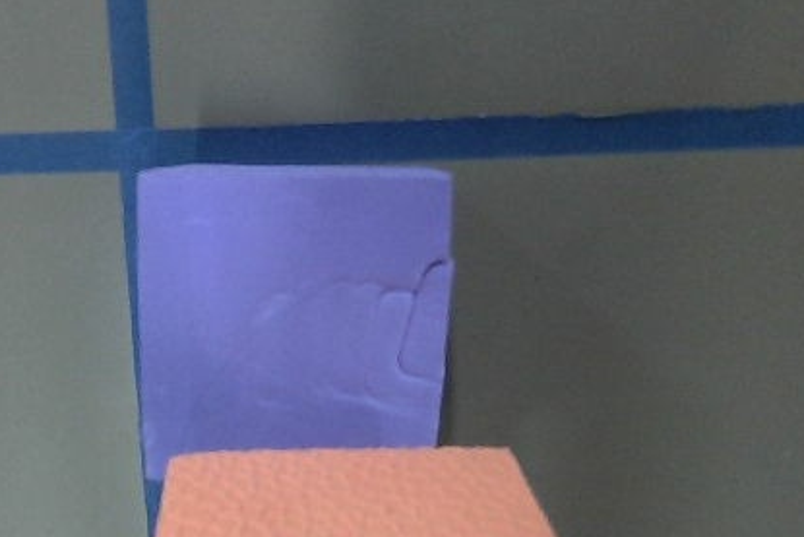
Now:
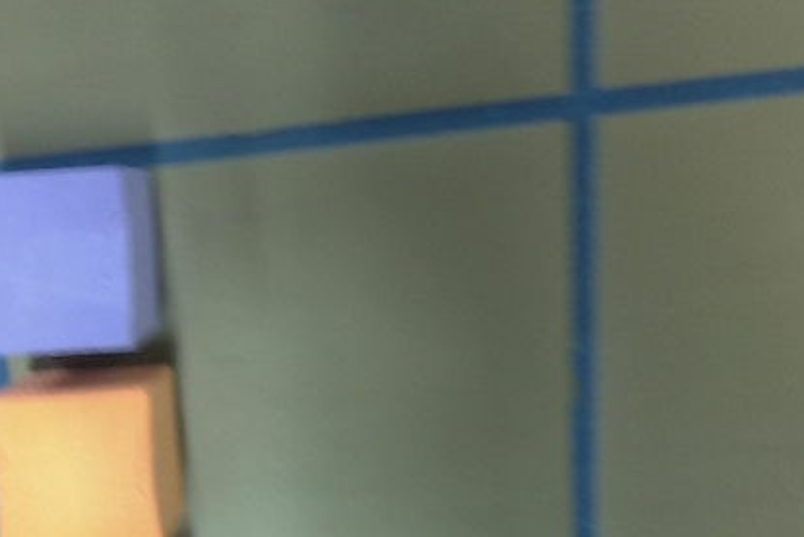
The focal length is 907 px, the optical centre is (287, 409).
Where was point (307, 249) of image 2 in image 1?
[674, 314]
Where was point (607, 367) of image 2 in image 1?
out of view
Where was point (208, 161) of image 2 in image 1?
[535, 162]
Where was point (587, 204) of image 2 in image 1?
out of view
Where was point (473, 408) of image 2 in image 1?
out of view
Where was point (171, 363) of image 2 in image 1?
hidden
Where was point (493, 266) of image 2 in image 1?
out of view
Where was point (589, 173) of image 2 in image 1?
out of view
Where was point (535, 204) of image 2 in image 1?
out of view
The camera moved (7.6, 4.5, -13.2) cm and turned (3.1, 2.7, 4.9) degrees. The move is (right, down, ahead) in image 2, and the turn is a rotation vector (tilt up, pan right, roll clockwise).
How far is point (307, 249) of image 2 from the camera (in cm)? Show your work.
In image 1: (674, 314)
Lens distortion: small
Corrected for the turn = (674, 314) rotated by (-3.1, -2.7, -4.9) degrees = (616, 335)
Shift in x = 616 - 307 = 309 px
Pixels from centre = 616 - 287 = 329 px
Depth = (focal length × move right - pixels from centre × move ahead) / shift = (907 × 7.6 - 329 × (-13.2)) / 309 = (6893.2 - (-4342.8)) / 309 = 11236 / 309 = 36.4 cm
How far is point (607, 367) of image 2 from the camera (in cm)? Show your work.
In image 1: out of view, so can't triangulate
Depth ≈ 37.2 cm
